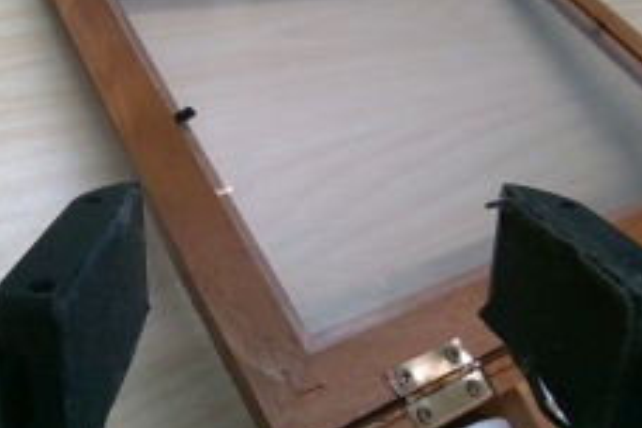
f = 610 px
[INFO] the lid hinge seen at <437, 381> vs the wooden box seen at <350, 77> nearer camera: lid hinge
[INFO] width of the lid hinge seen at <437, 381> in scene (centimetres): 1.5
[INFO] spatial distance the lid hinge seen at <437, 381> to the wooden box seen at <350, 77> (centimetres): 14.8
